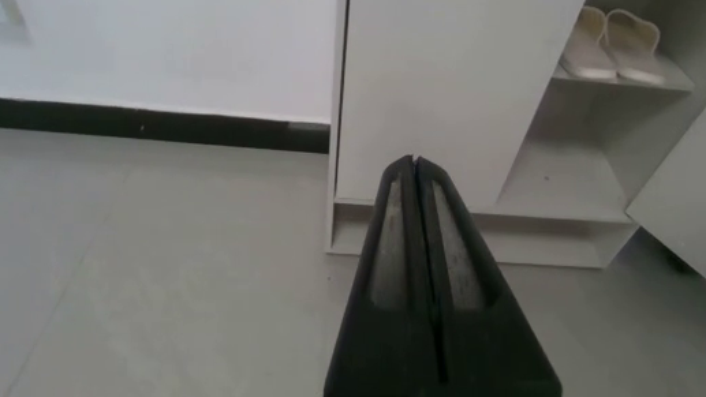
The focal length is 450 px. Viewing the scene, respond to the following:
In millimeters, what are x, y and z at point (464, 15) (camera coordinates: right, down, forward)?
(113, -184, 439)

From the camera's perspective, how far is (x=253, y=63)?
0.79 m

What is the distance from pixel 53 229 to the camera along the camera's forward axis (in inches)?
29.72

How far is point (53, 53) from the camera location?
2.588ft

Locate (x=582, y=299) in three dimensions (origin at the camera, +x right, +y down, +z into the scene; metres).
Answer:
(0.384, 0.169, 0.728)

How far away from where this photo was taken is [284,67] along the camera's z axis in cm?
79.0

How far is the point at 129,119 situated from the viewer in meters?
0.87

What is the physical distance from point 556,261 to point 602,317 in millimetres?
113

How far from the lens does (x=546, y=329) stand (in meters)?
0.69

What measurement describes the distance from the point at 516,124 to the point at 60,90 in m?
0.80

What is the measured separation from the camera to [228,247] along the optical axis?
0.75 metres

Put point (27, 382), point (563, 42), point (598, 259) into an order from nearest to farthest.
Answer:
1. point (563, 42)
2. point (27, 382)
3. point (598, 259)

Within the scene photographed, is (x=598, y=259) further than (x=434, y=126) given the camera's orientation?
Yes

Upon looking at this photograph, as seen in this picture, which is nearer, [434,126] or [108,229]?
[434,126]

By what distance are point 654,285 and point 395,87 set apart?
23.92 inches

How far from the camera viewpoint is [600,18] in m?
0.60

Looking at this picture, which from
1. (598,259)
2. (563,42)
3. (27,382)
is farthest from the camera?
(598,259)

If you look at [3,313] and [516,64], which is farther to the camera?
[3,313]

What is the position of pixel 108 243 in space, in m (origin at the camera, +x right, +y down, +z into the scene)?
(-0.393, 0.072, 0.743)

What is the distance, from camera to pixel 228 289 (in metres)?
0.70

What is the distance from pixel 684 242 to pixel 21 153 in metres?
1.12

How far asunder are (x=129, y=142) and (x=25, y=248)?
260 millimetres

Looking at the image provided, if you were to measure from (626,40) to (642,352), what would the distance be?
0.48 meters
